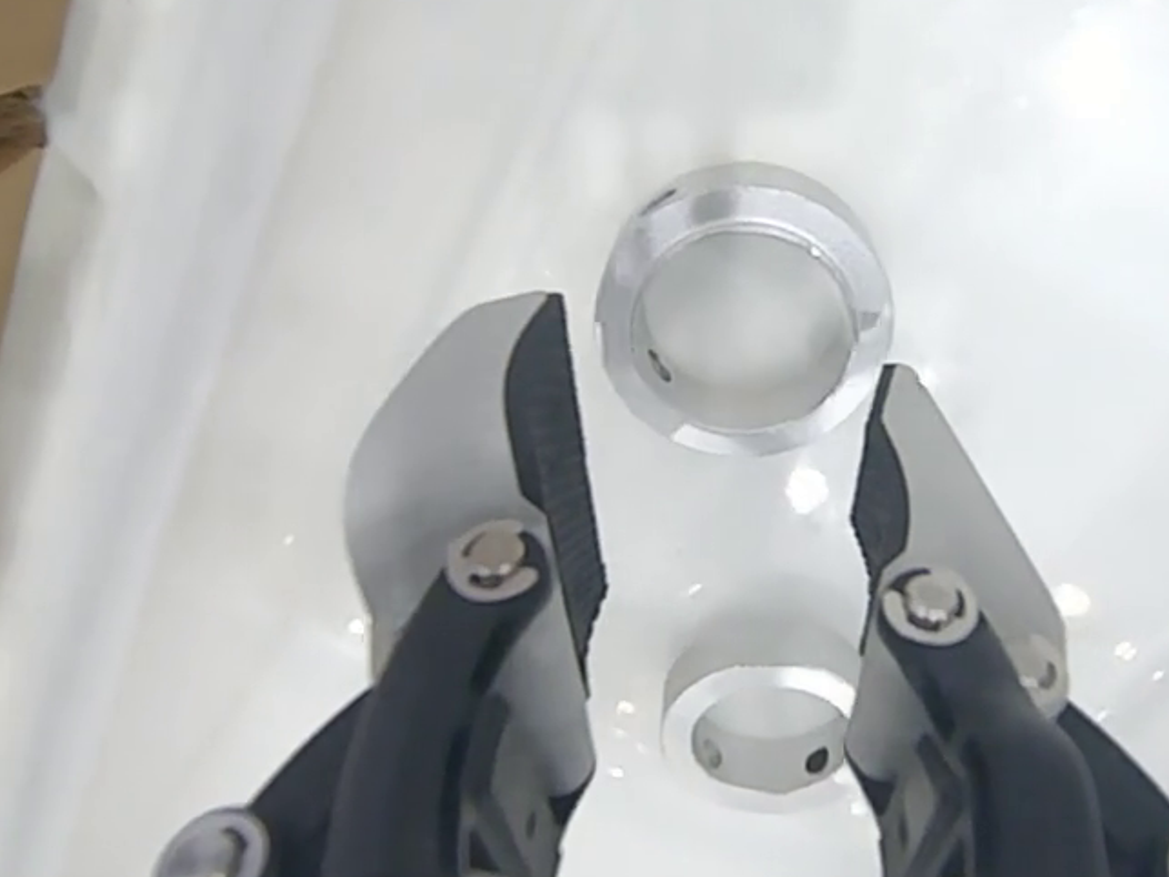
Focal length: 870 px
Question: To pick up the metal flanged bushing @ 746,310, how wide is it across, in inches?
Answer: 2.0 inches

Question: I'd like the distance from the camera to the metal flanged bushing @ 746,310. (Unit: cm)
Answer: 15.4 centimetres

